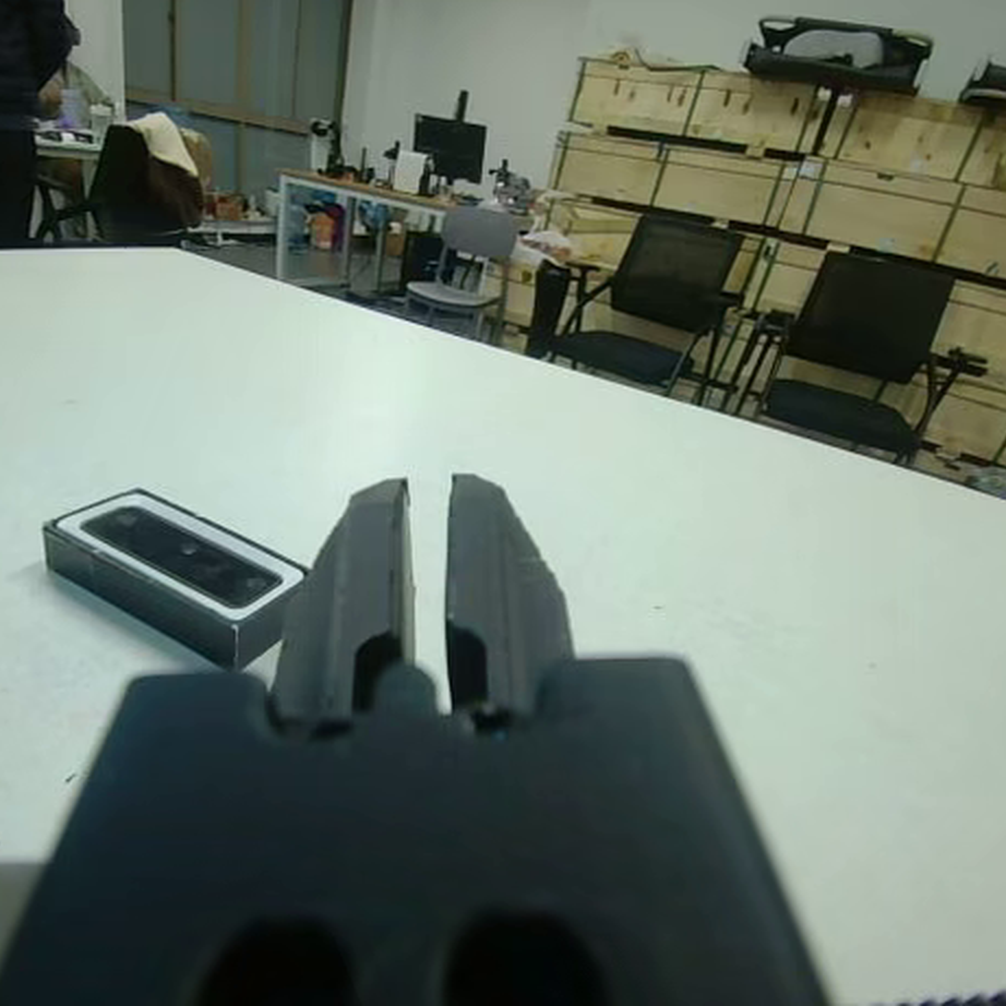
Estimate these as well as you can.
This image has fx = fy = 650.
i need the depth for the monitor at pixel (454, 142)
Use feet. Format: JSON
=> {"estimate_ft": 12.6}
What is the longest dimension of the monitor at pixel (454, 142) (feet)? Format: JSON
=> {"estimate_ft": 1.5}
